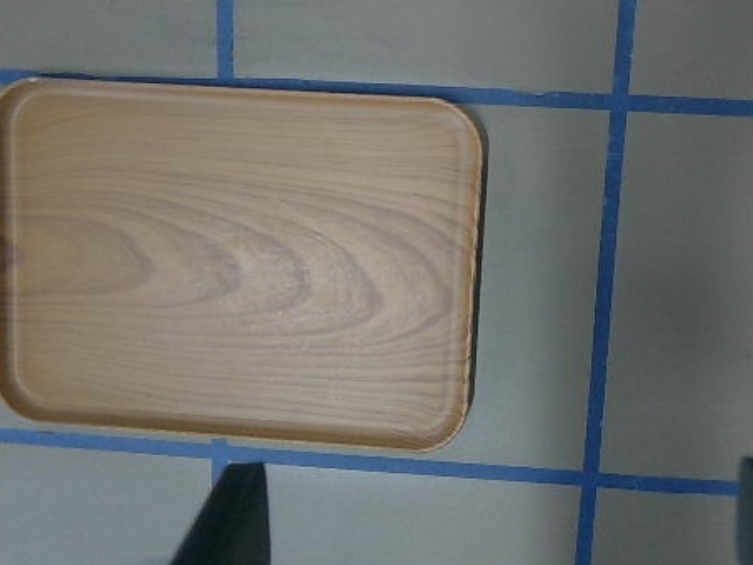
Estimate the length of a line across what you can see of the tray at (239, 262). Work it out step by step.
Actual span ≈ 22.5 cm
Edges: (220, 434), (239, 89)
Span in the image = √((239 − 220)² + (434 − 89)²) = 346 px
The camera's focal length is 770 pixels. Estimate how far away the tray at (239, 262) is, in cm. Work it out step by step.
Distance = focal length × actual span ÷ span in the image = 770 × 22.5 ÷ 346 = 50.1 cm
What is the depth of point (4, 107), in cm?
48.9
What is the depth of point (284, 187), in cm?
48.7
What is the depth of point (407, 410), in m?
0.498
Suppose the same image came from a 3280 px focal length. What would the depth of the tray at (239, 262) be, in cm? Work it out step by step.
Distance = focal length × actual span ÷ span in the image = 3280 × 22.5 ÷ 346 = 213.3 cm
